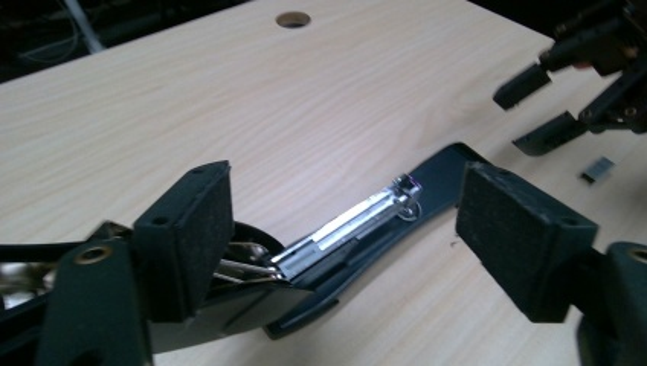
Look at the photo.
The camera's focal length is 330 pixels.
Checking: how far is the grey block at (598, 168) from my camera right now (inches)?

Approximately 11.7 inches.

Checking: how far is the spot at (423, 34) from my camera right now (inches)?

Approximately 17.8 inches.

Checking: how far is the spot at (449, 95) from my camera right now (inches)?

Approximately 14.7 inches.

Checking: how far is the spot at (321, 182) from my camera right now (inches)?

Approximately 11.6 inches.

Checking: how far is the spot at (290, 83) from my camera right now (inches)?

Approximately 15.0 inches.

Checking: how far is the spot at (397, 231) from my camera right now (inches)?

Approximately 9.9 inches.

